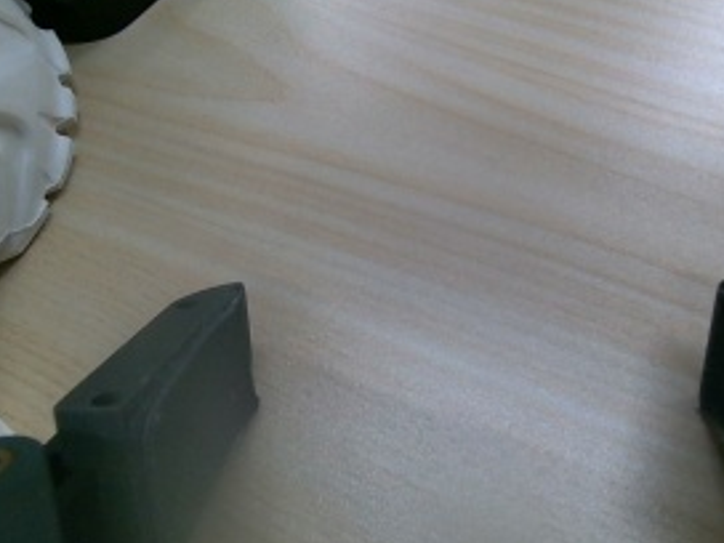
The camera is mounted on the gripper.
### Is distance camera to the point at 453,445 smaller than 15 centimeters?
yep

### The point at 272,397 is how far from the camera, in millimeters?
Approximately 106 millimeters.

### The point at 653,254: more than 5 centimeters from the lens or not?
yep

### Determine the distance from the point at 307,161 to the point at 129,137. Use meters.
Somewhere around 0.044 meters.

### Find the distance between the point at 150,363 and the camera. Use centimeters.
About 7.1 centimeters.

